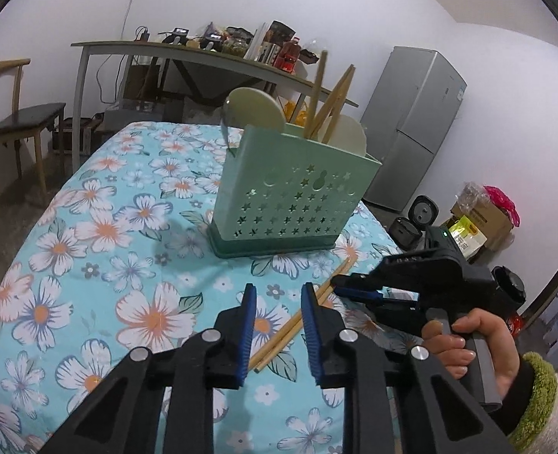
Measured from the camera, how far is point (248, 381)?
147mm

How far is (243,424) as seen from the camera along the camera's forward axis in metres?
0.12

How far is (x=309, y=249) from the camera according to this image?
0.31 metres

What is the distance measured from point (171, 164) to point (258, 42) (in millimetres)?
1156

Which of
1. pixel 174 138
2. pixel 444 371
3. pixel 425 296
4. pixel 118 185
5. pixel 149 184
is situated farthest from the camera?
pixel 174 138

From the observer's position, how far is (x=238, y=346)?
0.245 feet

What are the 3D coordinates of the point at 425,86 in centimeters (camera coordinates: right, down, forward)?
(122.3, -118.2, 143.2)

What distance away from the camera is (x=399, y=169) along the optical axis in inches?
76.53

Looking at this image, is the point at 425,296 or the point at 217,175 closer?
the point at 425,296

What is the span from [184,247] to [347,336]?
0.20m

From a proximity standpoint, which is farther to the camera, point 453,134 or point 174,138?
point 453,134

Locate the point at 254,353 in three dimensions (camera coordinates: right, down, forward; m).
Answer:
(-0.019, 0.101, 0.169)

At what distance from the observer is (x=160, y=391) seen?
0.06 meters

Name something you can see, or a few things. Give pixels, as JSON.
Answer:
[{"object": "worktop", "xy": [63, 222]}]

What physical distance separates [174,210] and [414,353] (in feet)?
0.93

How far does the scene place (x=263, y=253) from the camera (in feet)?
0.90

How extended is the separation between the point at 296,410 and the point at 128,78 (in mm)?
1718

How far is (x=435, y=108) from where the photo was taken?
158.0 centimetres
